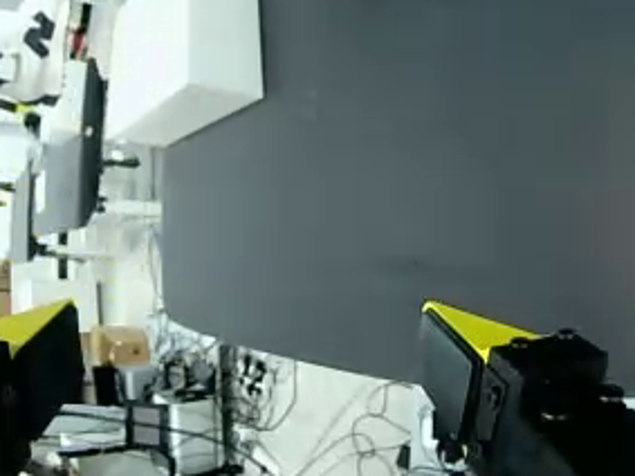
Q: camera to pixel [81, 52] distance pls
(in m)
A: 4.30 meters
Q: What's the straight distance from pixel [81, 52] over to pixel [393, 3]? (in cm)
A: 486 centimeters
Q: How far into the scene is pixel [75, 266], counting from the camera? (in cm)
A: 377 centimeters
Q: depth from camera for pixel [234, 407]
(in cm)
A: 214 centimeters
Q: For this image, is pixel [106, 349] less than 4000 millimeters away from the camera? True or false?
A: True
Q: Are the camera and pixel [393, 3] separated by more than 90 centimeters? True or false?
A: False
